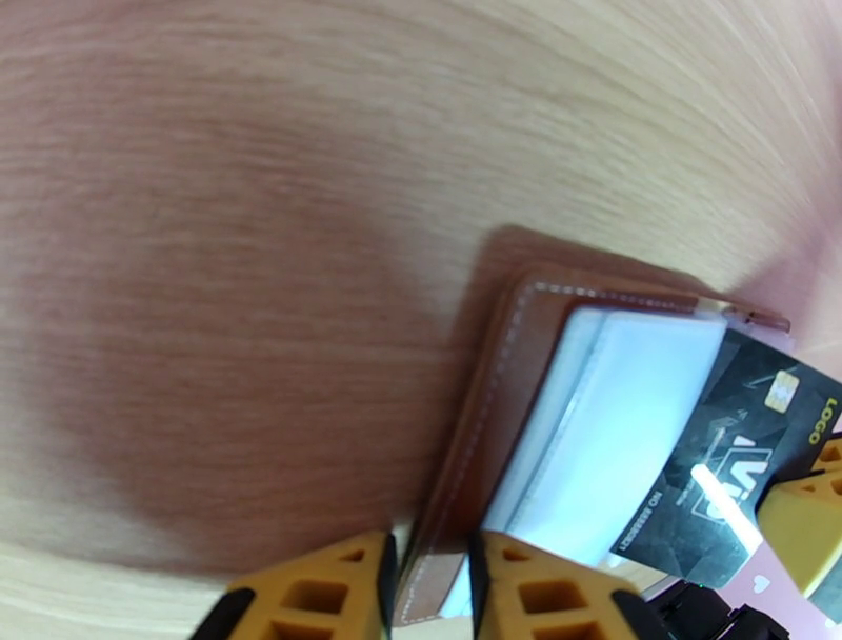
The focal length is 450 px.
how far is the black card from the camera along each axis (x right, y up, z backward)? give three numbers in inches.
(3.8, -1.2, -3.9)
